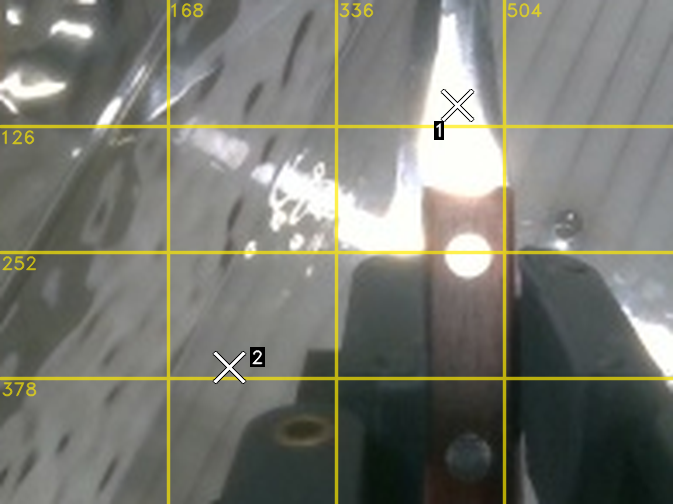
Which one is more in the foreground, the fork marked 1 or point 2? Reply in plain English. Of the two, the fork marked 1 and point 2, the one nearest the camera is the fork marked 1.
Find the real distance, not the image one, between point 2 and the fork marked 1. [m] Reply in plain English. In the real scene, point 2 and the fork marked 1 are separated by 0.120 m, point to point.
